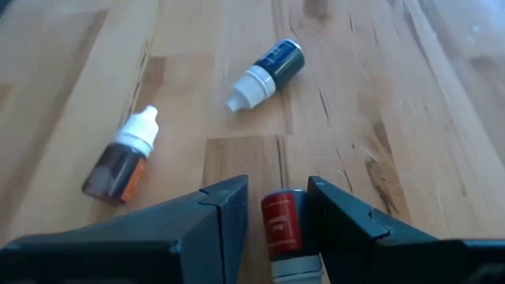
Input: The small bottle at <113, 180> — how long is it? (in cm) Number only.
Output: 4.7
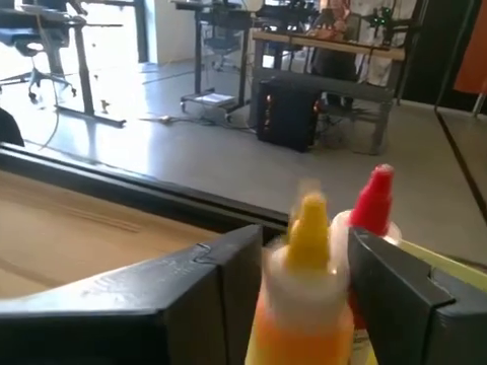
Input: The yellow cap — how long is it? (in cm) Number only.
Output: 2.2
